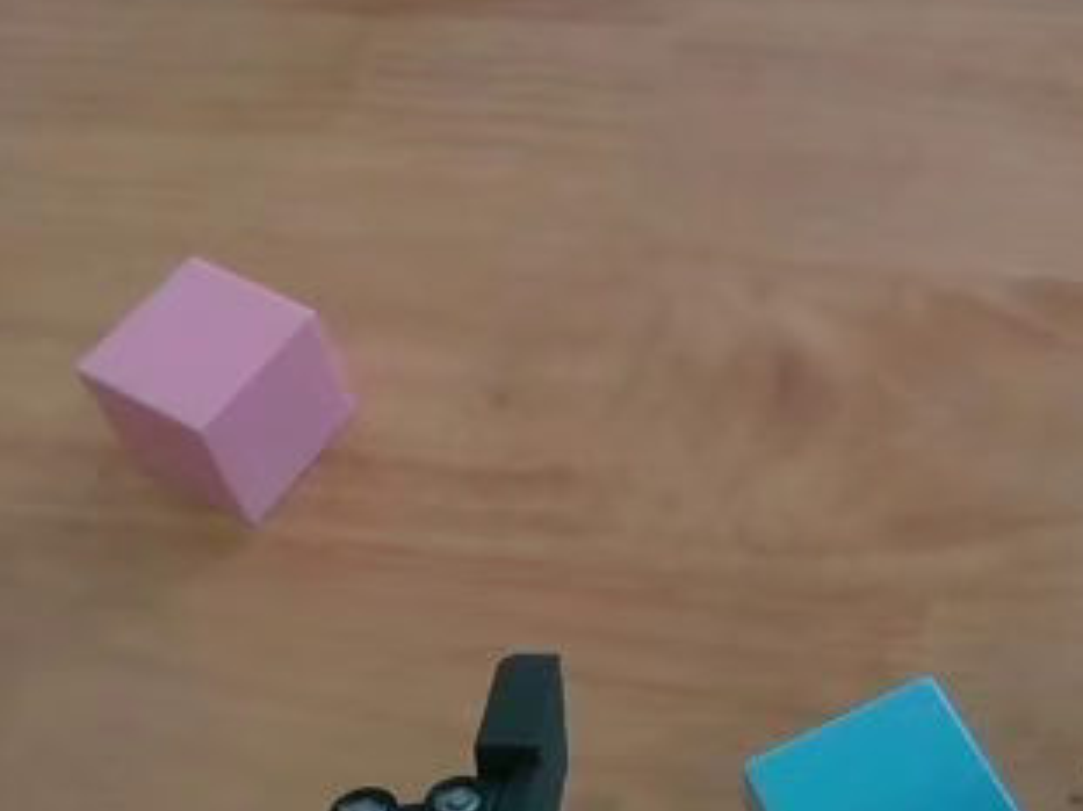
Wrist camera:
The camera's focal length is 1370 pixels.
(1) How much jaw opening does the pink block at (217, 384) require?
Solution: 4.3 cm
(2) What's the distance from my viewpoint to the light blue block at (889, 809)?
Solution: 18.1 cm
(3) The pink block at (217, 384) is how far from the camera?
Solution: 23.2 cm
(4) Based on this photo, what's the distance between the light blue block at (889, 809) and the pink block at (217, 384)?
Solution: 13.2 cm
